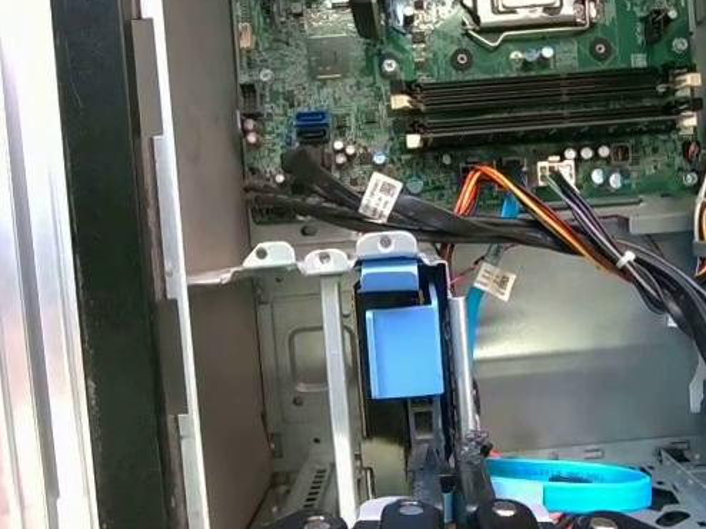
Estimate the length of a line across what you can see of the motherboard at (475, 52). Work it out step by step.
Physical span ≈ 24.4 cm
Opposite edges: (237, 52), (690, 52)
Apparent span = 690 - 237 = 453 px
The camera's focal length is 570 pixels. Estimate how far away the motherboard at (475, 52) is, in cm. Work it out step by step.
Depth = focal length · physical span / apparent span = 570 · 24.4 / 453 = 30.7 cm
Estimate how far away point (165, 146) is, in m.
0.152
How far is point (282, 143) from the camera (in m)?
0.301
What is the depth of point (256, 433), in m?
0.284
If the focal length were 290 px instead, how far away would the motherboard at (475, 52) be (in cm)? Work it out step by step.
Depth = focal length · physical span / apparent span = 290 · 24.4 / 453 = 15.6 cm
